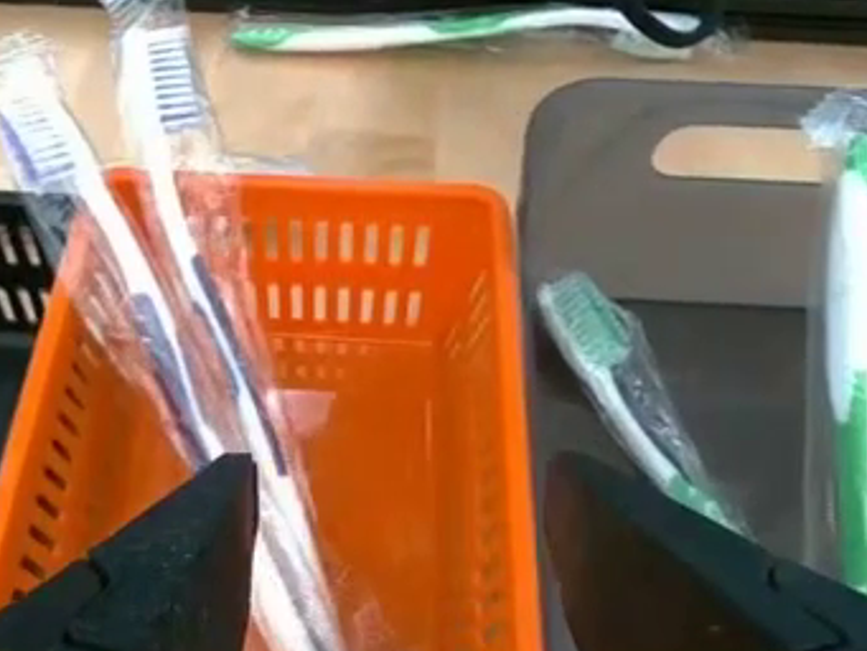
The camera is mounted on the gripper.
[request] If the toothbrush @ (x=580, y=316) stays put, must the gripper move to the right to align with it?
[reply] yes
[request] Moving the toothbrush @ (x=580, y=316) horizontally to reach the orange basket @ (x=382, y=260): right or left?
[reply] left
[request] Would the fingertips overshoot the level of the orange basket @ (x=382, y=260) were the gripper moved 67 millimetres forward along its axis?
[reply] no
